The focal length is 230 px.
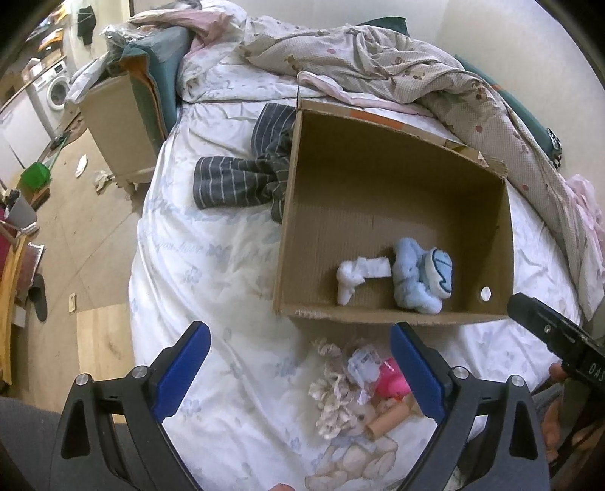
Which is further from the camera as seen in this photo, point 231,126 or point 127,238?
point 127,238

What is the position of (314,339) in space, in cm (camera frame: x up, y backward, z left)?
(-8.9, -24.1, -1.6)

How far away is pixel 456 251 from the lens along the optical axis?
11.63 inches

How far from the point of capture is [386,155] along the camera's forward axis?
0.775ft

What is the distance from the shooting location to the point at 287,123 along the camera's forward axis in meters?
0.352

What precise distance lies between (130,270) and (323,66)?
0.969 meters

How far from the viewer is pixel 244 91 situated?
0.456m

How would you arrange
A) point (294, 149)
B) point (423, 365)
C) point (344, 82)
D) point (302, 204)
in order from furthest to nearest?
point (344, 82) → point (302, 204) → point (294, 149) → point (423, 365)

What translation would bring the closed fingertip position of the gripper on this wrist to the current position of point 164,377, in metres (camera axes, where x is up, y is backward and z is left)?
(-0.007, 0.067, 0.047)

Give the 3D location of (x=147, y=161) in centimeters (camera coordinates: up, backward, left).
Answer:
(36.1, -68.5, 57.4)

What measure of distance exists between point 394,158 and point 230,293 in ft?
0.805

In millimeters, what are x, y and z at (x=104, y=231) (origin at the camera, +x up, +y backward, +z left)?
(113, -762, 872)

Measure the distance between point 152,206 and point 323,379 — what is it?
0.324m

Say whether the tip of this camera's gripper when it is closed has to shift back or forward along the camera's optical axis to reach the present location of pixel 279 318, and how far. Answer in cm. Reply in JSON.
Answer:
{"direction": "forward", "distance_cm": 11.4}

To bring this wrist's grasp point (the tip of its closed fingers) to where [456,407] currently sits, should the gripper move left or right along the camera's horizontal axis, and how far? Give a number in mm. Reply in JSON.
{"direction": "right", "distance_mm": 48}

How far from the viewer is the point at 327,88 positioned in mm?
509

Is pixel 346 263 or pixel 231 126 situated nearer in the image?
pixel 346 263

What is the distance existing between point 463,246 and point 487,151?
476 millimetres

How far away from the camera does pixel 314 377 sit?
22.3 centimetres

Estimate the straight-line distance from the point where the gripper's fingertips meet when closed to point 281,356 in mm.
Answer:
122

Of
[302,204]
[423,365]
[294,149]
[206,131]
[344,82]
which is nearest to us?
[423,365]

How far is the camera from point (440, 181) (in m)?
0.263

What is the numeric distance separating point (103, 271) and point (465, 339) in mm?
1122

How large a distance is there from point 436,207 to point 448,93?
1.834 feet

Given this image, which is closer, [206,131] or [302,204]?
[302,204]

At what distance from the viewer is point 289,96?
1.615 feet

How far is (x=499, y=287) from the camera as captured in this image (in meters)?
0.217
